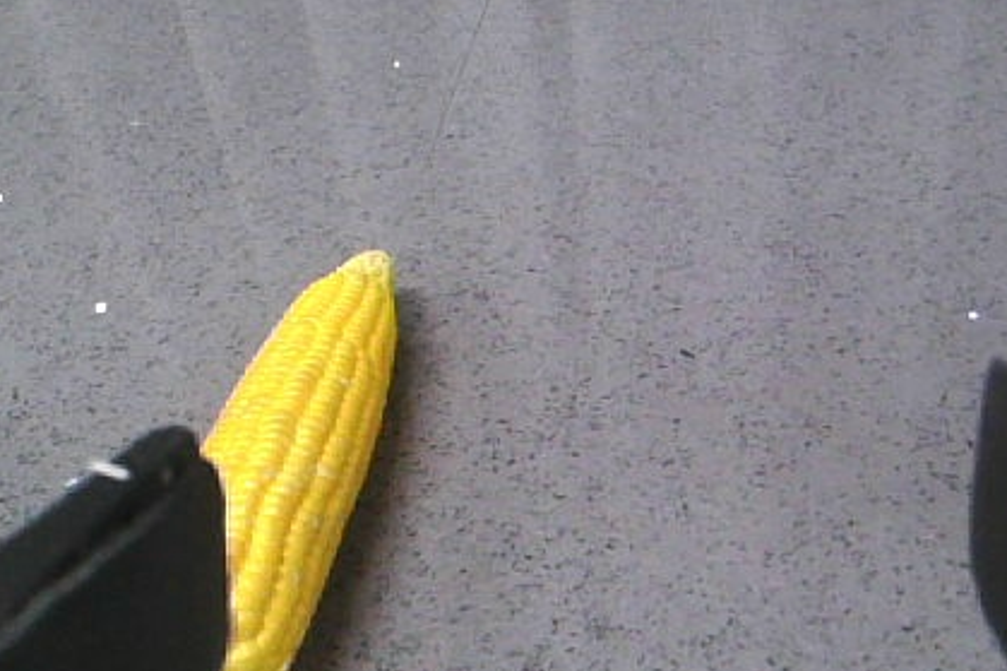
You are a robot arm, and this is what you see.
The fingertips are 199 mm off the table.
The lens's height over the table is 290 mm.
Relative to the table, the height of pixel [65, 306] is 0 mm.
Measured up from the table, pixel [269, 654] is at 31 mm.
